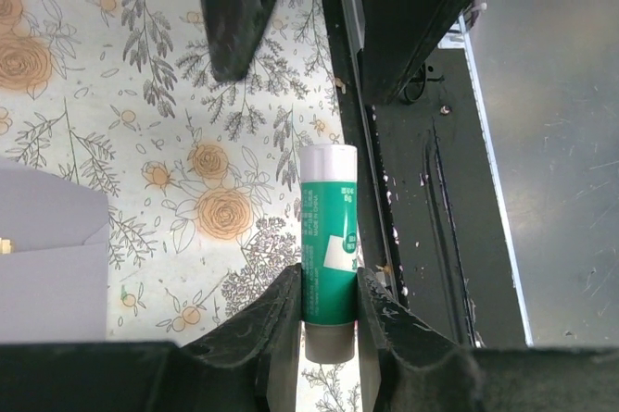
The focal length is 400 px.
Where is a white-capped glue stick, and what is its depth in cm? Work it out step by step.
Location: (329, 161)
Opposite edges: (327, 144), (329, 363)
Size in pixels = sqrt((329 - 327)^2 + (363 - 144)^2) = 219 px
Physical size ≈ 7.2 cm
Depth = focal length * physical size / size in pixels = 400 * 7.2 / 219 = 13.2 cm
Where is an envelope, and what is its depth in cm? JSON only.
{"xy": [23, 296], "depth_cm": 24.9}
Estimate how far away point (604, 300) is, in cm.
42.2
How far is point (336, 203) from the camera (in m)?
0.130
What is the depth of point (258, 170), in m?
0.316
